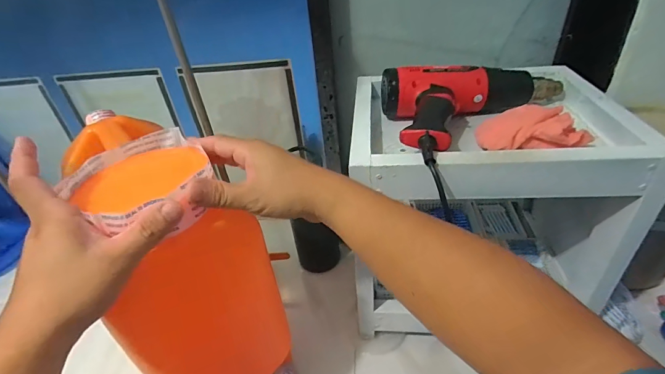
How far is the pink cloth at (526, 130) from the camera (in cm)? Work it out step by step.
Opposite edges: (475, 138), (592, 134)
Real span ≈ 14.8 cm
Apparent span = sqrt((592 - 475)^2 + (138 - 134)^2) = 117 px
Focal length ≈ 350 px
Distance = focal length * real span / apparent span = 350 * 14.8 / 117 = 44.3 cm
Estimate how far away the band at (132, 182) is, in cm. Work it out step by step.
Opposite edges: (66, 177), (213, 176)
Real span ≈ 13.7 cm
Apparent span = sqrt((213 - 66)^2 + (177 - 176)^2) = 147 px
Distance = focal length * real span / apparent span = 350 * 13.7 / 147 = 32.6 cm
